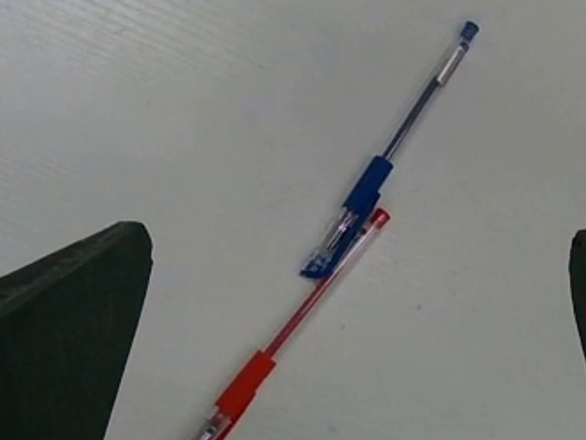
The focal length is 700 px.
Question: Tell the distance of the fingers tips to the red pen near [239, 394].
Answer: 179 mm away.

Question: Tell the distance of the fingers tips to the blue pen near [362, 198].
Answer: 172 mm away.

